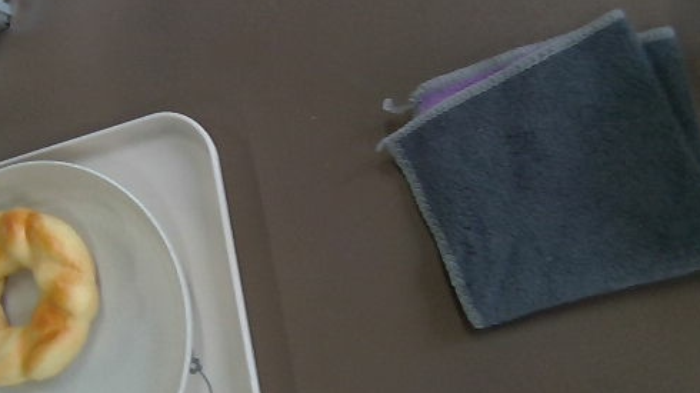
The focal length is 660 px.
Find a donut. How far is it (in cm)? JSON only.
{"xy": [6, 243], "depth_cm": 39.0}
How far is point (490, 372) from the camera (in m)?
0.32
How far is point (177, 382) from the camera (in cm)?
36.5
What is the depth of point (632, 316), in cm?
30.4
